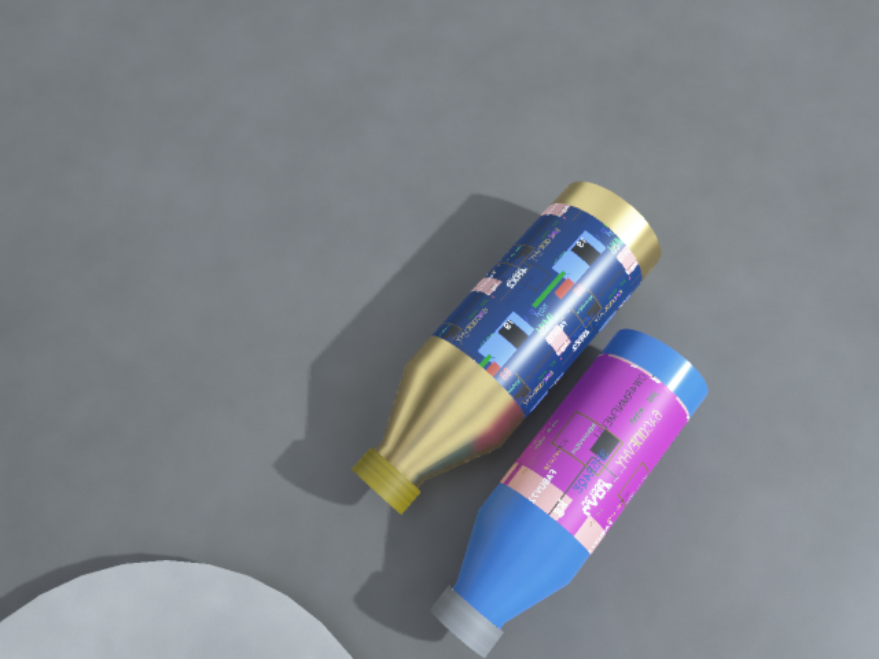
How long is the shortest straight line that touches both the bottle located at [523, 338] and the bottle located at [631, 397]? 0.006 metres
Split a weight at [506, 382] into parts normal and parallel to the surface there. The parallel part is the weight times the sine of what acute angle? 31 deg
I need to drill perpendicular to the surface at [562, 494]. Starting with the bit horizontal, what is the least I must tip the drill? 90 deg
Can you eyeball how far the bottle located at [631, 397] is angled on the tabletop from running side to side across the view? 51 deg
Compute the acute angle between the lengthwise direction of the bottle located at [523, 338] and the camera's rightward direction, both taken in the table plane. 49 deg
